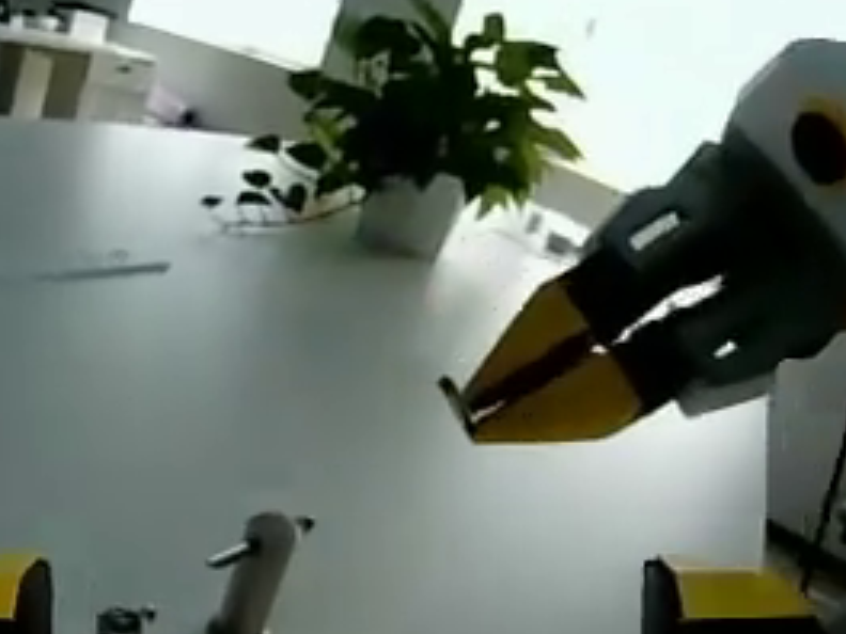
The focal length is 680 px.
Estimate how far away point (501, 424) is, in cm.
19.0
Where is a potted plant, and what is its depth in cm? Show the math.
Position in the image: (431, 129)
Endpoints: (305, 100), (578, 156)
Size in pixels = sqrt((578 - 305)**2 + (156 - 100)**2) = 279 px
Actual size ~ 36.9 cm
Depth = focal length * actual size / size in pixels = 680 * 36.9 / 279 = 89.9 cm
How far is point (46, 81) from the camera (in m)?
3.363
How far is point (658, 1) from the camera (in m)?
2.227
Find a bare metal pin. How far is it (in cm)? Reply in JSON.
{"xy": [261, 561], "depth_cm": 23.0}
